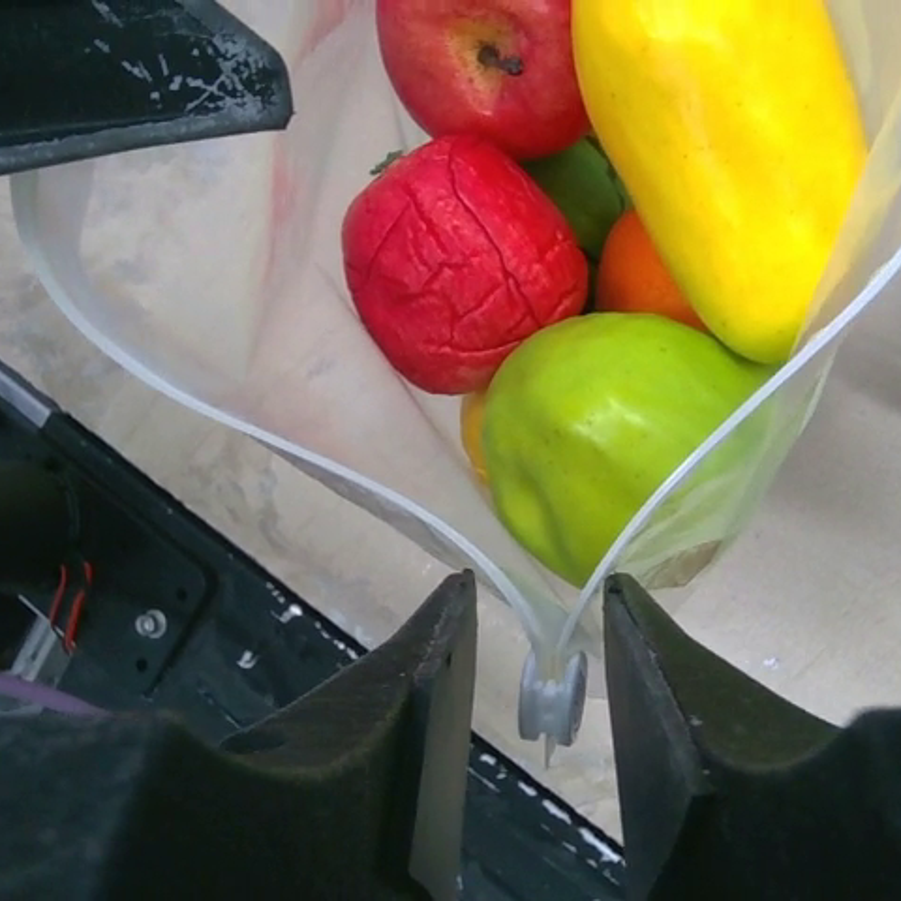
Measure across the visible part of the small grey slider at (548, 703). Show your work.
Actual span ≈ 1.2 cm
Edges: (518, 701), (581, 706)
Span in pixels = √((581 - 518)² + (706 - 701)²) = 63 px
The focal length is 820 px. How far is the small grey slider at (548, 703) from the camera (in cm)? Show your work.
Distance from the camera = focal length × actual span / span in pixels = 820 × 1.2 / 63 = 15.6 cm
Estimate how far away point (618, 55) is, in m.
0.176
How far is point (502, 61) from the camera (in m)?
0.218
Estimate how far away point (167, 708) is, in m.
0.381
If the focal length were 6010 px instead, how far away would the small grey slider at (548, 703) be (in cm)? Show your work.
Distance from the camera = focal length × actual span / span in pixels = 6010 × 1.2 / 63 = 114.5 cm
